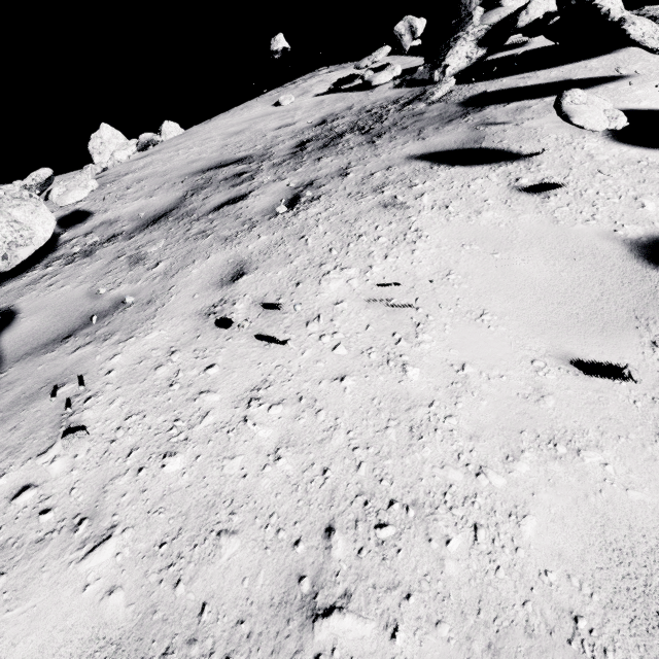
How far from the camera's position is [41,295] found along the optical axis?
344 centimetres

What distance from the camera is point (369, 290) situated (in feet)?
7.39

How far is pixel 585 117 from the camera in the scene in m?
2.52

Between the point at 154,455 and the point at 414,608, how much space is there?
122 cm

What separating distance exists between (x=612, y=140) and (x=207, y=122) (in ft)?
36.3

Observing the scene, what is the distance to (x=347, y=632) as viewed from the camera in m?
1.01

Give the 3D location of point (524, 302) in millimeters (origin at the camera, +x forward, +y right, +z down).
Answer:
(2033, 1204, -168)

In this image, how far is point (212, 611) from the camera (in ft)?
3.54

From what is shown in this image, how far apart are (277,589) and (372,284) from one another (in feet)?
5.70

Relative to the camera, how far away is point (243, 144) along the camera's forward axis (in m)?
6.58

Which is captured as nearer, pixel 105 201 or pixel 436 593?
pixel 436 593

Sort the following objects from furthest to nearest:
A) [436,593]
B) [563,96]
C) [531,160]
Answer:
[531,160] > [563,96] > [436,593]

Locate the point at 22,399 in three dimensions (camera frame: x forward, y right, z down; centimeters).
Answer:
(202, -188, 43)

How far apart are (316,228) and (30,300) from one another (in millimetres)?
3071

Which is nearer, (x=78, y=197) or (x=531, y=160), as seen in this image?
(x=531, y=160)

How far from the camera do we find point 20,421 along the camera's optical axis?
1.83 metres

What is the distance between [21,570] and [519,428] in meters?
2.05

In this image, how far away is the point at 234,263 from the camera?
110 inches

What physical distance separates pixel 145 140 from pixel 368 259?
453 inches

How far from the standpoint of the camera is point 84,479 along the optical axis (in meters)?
1.48

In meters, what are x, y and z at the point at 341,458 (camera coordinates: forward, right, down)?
(1.43, 0.05, 0.56)

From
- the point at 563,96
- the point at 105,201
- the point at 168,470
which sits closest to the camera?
the point at 168,470

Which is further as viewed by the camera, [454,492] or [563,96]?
[563,96]
